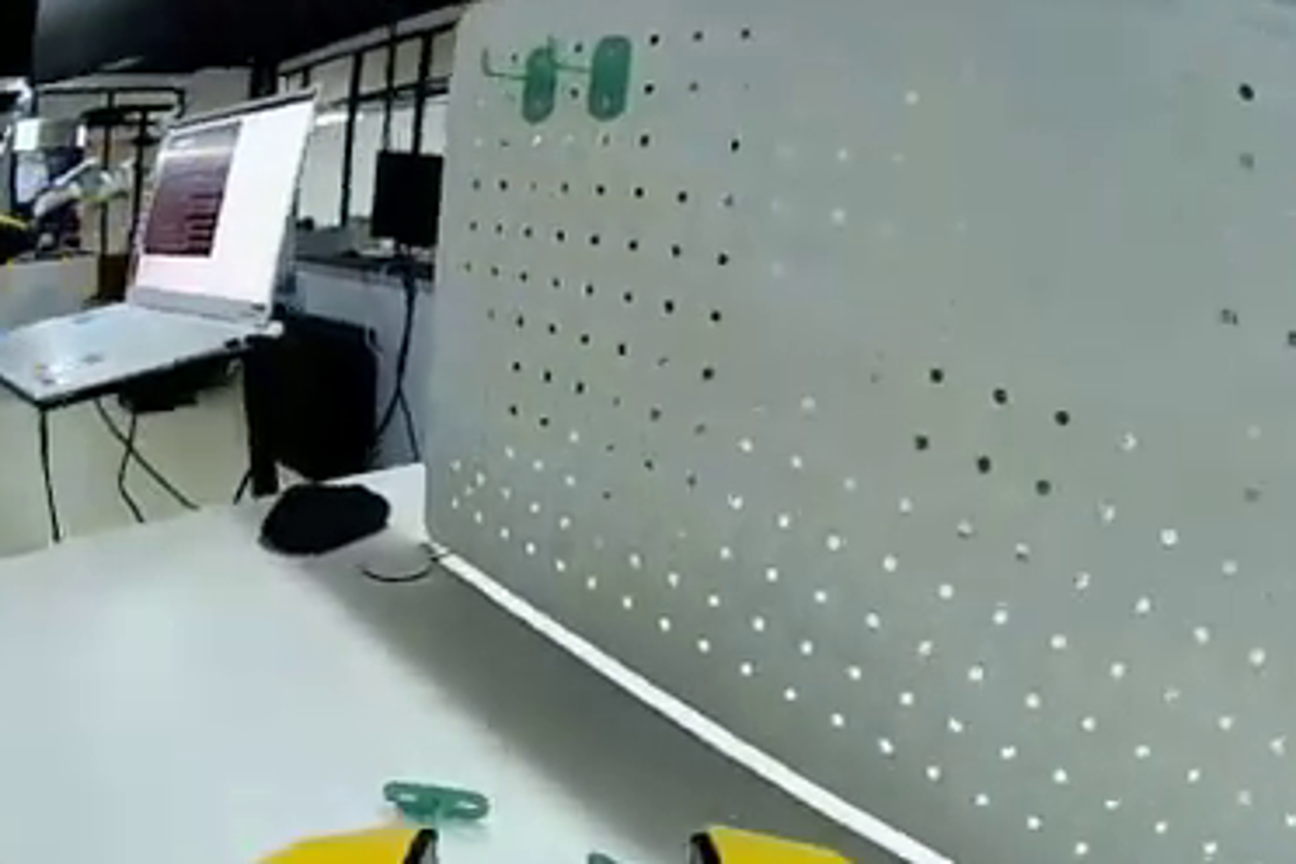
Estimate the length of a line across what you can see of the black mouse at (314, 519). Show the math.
True size ≈ 9.4 cm
Opposite edges: (266, 519), (388, 519)
Apparent size = 388 − 266 = 122 px
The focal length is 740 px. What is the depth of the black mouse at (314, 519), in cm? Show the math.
Distance from the camera = focal length × true size / apparent size = 740 × 9.4 / 122 = 57.0 cm
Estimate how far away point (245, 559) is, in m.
0.48
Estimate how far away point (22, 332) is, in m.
0.69
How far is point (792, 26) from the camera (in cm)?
24.8
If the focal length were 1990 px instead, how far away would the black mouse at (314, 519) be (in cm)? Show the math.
Distance from the camera = focal length × true size / apparent size = 1990 × 9.4 / 122 = 153.3 cm
